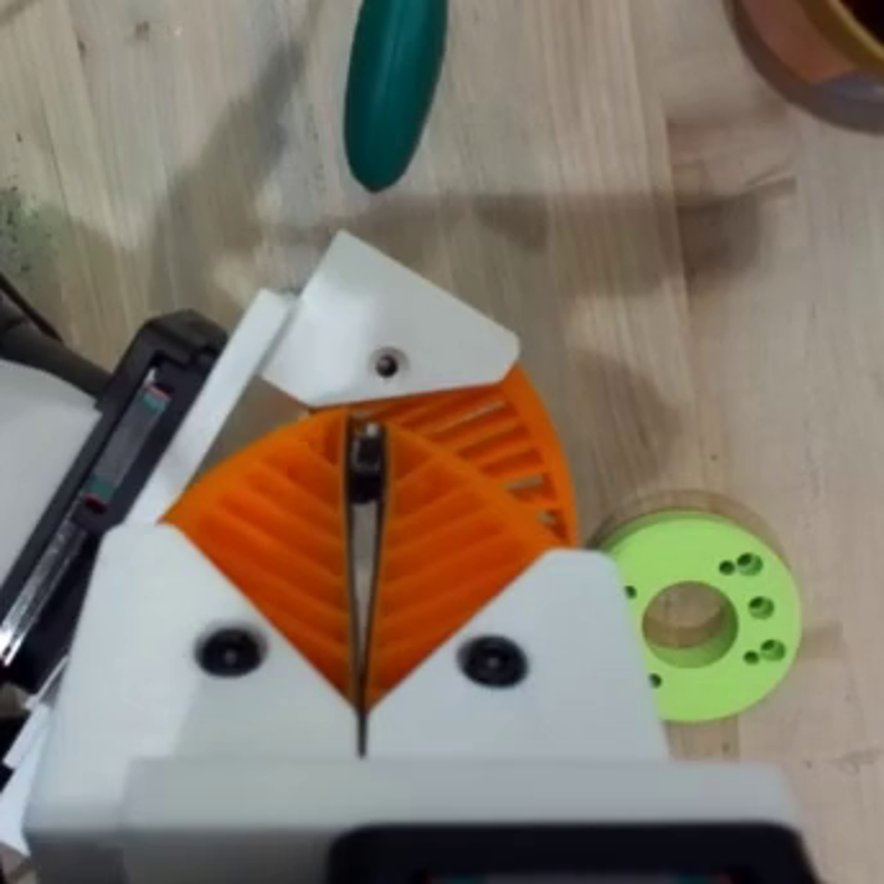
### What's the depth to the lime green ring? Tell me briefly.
Its depth is about 15.4 inches.

